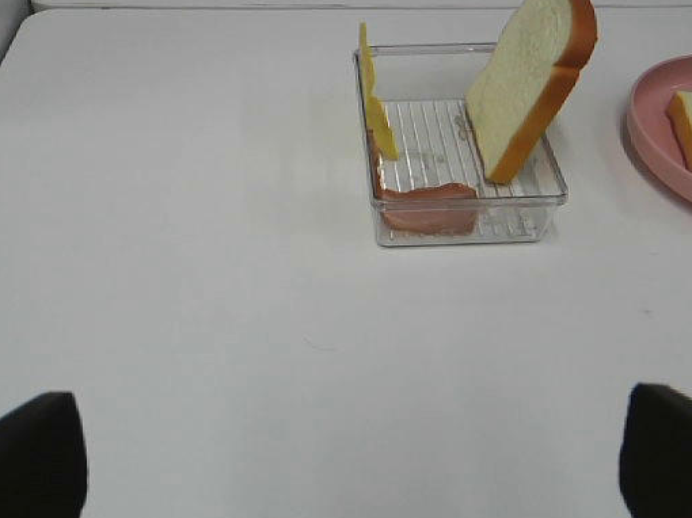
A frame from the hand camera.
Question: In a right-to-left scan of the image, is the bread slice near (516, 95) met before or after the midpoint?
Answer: Before

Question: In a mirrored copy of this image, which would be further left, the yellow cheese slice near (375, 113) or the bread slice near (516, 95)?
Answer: The bread slice

